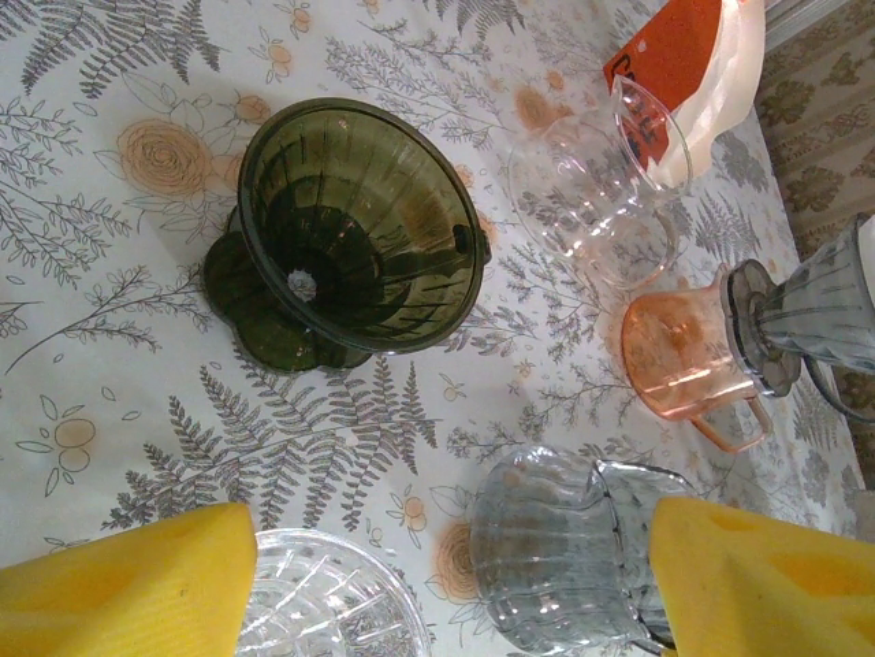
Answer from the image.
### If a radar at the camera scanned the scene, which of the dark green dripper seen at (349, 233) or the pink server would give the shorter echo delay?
the dark green dripper

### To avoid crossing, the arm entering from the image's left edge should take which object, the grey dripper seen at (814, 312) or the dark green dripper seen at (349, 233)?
the dark green dripper

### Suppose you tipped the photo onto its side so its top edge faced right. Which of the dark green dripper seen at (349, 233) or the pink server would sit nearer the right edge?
the dark green dripper

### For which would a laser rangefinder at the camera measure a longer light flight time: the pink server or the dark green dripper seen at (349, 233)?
the pink server

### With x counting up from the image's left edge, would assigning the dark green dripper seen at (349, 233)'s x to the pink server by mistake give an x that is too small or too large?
too small

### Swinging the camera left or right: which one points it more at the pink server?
right

